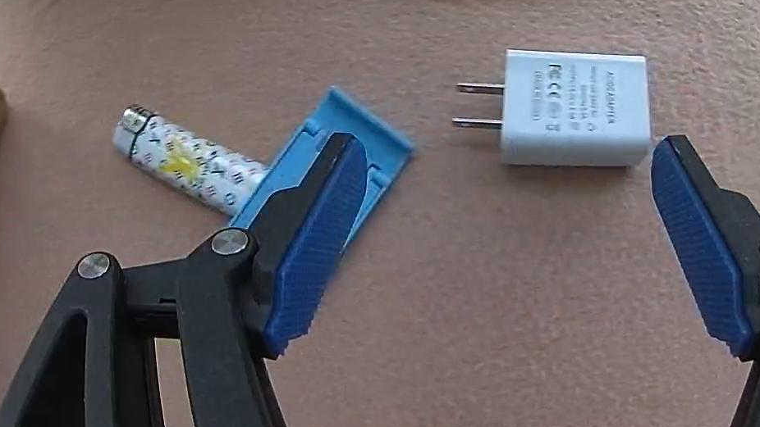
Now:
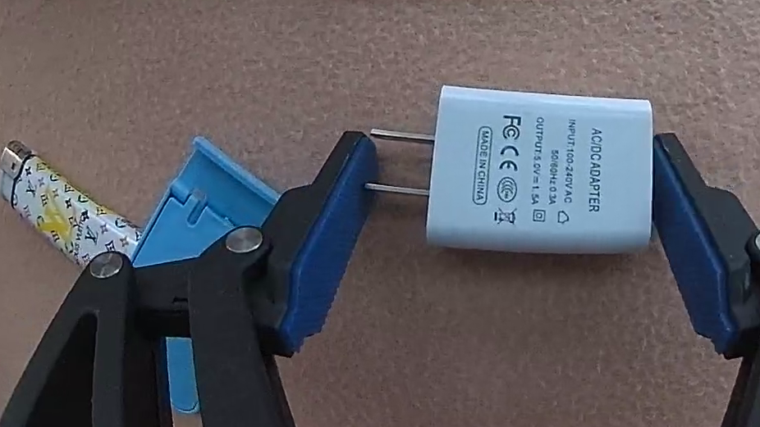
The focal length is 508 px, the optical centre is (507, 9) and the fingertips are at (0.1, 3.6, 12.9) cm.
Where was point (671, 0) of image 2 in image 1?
[667, 3]
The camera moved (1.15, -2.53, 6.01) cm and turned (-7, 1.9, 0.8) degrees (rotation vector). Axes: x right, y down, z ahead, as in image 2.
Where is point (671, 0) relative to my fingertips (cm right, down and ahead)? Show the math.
Match in image 1: (667, 3)
Lens distortion: small
With the camera's turn undone = (667, 3) rotated by (7, -1.9, -0.8) degrees = (649, -61)
Parallax in y = -61 - 0 = -61 px
Pixels from centre = -61 - 9 = -70 px
Depth = (focal length * move down - pixels from centre * move ahead) / parallax = (508 * (-2.53) - (-70) * 6.01) / (-61) = (-1285.24 - (-420.7)) / (-61) = -864.54 / (-61) = 14.2 cm
Right of the camera ~ 4.8 cm
Down from the camera ~ -0.3 cm
Offset = (right, down, depth) - fingertips = (4.8, -0.3, 14.2) - (0.1, 3.6, 12.9) = (4.7, -3.9, 1.3) cm
Between the fingers? no
